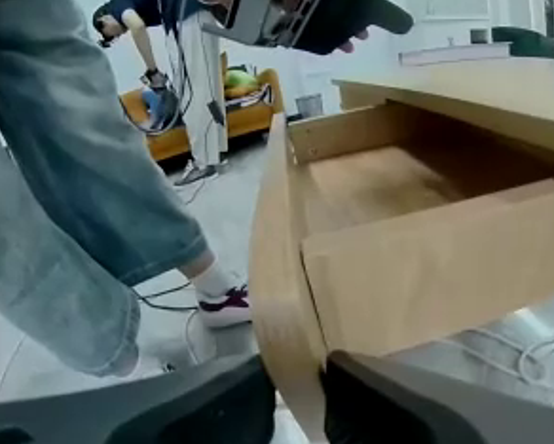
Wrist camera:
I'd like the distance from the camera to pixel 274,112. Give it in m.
1.996 m.
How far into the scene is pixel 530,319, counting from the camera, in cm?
44.6 cm.
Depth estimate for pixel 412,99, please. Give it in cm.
25.7 cm.
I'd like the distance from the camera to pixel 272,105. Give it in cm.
197.6 cm.
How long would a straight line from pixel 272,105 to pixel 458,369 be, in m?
1.941 m.
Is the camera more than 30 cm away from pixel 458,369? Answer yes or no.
Yes.
